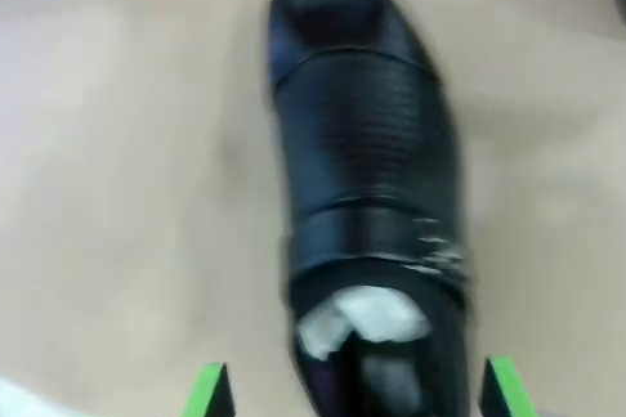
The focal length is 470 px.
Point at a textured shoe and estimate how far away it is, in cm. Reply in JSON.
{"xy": [378, 282], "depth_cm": 16.9}
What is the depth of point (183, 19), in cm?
25.5
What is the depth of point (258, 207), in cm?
26.9
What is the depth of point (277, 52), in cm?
21.0
